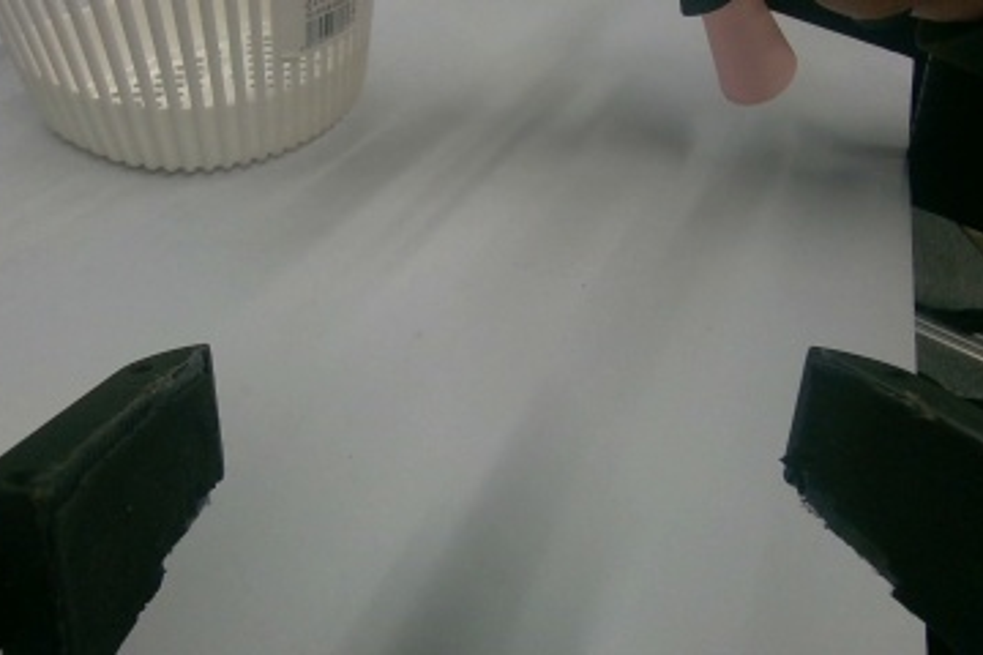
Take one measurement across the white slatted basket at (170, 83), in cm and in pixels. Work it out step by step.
Physical size ≈ 13.0 cm
Edge pixels: (25, 85), (359, 85)
Size in the image = 359 − 25 = 334 px
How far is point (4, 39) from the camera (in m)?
0.208
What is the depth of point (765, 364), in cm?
22.4
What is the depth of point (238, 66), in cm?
21.1
